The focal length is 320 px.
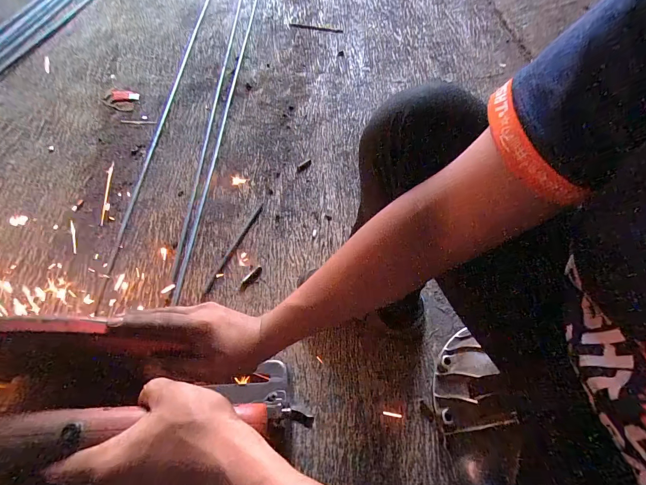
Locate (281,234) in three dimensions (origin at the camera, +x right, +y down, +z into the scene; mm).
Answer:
(-106, -20, 801)

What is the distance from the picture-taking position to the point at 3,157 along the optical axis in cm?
94.5

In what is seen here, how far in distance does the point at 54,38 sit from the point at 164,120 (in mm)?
789

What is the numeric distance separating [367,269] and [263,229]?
1.762 ft

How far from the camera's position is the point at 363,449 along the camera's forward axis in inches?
22.44

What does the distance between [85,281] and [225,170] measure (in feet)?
1.434

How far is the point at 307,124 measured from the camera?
100.8 centimetres

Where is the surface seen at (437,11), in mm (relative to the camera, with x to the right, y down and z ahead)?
(492, -997, 1363)

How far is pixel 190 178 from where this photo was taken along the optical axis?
2.965 feet

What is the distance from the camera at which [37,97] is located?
108.5 cm

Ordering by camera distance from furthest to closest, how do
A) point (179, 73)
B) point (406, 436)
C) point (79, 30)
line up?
1. point (79, 30)
2. point (179, 73)
3. point (406, 436)

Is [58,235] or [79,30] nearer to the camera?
[58,235]

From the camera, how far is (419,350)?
662mm

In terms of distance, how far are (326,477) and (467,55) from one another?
1.414 metres

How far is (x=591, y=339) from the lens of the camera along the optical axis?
0.264m

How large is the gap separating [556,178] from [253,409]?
0.295m

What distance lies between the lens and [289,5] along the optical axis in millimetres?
1388

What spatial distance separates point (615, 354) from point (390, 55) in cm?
126.6

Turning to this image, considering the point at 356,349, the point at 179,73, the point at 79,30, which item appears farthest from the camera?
the point at 79,30

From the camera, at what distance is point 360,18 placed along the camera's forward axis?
137.0 cm

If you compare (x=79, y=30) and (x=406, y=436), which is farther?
(x=79, y=30)

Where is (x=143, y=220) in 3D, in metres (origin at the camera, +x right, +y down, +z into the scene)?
(-0.472, -0.057, 0.831)

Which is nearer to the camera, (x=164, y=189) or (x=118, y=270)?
(x=118, y=270)
